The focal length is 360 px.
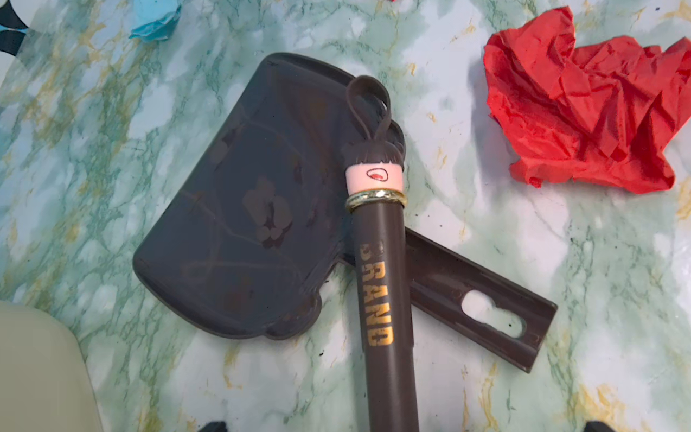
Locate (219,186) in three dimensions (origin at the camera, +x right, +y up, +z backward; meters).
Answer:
(-0.081, 0.018, -0.260)

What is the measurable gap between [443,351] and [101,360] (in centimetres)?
21.5

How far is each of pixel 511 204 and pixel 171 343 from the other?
0.689 ft

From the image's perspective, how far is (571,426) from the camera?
134 mm

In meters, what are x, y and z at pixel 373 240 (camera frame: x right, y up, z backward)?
(0.014, -0.010, -0.159)

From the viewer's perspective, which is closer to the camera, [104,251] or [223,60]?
[104,251]

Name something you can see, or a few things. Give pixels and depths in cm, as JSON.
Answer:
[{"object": "red wad", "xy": [592, 105], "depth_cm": 15.4}]

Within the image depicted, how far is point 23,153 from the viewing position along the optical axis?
0.374m

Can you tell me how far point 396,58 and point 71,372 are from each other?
26.5cm

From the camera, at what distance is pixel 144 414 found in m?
0.224

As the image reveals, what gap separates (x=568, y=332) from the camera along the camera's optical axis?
146 mm

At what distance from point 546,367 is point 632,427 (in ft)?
0.119

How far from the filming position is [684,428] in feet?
0.386

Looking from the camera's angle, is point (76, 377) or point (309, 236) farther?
point (76, 377)

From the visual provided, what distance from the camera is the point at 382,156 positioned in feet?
0.541

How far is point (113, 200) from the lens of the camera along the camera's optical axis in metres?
0.302

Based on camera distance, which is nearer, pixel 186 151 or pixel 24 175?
pixel 186 151

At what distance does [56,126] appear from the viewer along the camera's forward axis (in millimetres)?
370
